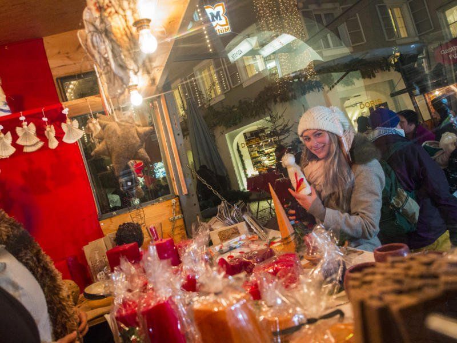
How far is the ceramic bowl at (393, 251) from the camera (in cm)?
100.8
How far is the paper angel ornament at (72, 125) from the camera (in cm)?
304.3
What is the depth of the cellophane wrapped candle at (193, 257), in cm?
152.8
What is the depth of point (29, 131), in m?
3.023
